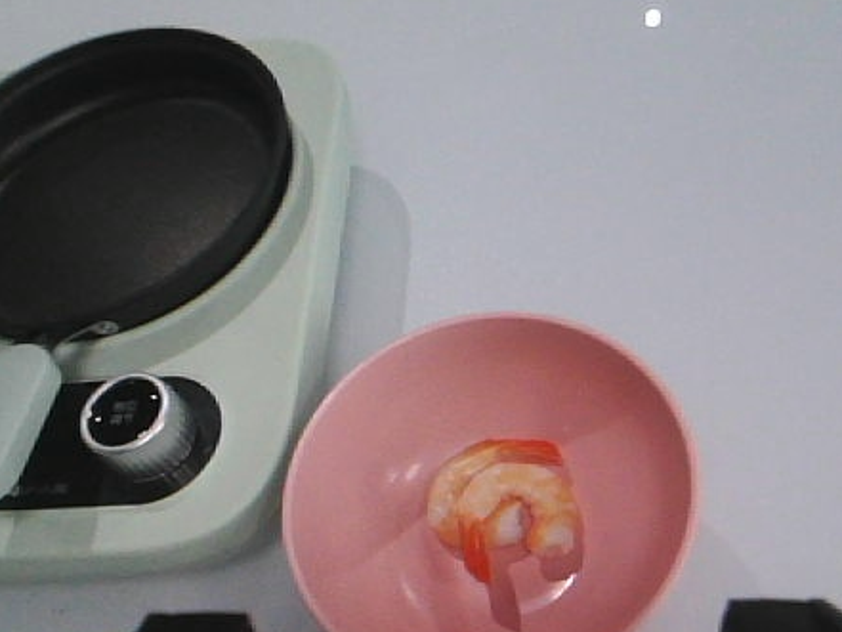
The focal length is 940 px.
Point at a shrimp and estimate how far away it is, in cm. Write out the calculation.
Position in the image: (501, 487)
Opposite edges: (460, 533), (572, 496)
Apparent size = sqrt((572 - 460)^2 + (533 - 496)^2) = 118 px
Real size: about 4.2 cm
Distance from the camera = focal length * real size / apparent size = 940 * 4.2 / 118 = 33.5 cm
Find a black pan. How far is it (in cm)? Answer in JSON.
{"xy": [111, 178], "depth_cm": 41.0}
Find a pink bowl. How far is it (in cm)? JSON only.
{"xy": [463, 382], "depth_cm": 34.1}
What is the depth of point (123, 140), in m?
0.421
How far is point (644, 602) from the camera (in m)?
0.268
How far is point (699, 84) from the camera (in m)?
0.453
